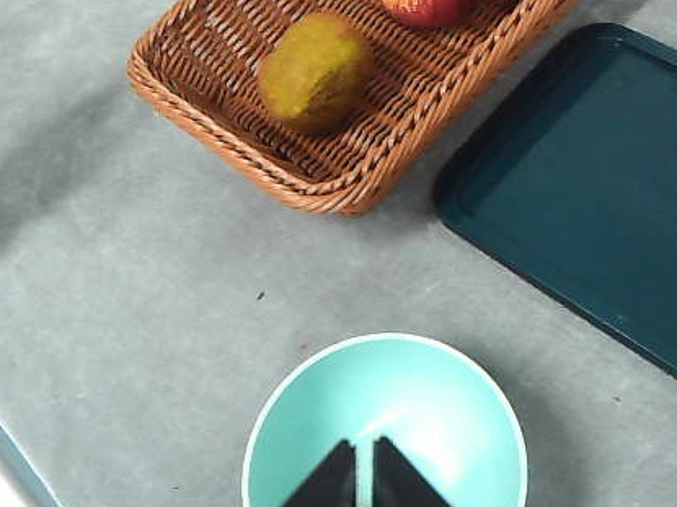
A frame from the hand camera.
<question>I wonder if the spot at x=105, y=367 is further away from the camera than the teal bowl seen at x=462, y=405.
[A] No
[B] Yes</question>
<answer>B</answer>
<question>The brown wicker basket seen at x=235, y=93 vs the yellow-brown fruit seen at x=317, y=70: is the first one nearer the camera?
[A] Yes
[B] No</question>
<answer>B</answer>
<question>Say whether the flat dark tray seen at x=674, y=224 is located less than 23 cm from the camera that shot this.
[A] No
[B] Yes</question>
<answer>A</answer>
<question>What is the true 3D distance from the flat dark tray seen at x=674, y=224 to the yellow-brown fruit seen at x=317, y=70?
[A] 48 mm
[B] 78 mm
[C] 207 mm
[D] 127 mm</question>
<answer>C</answer>
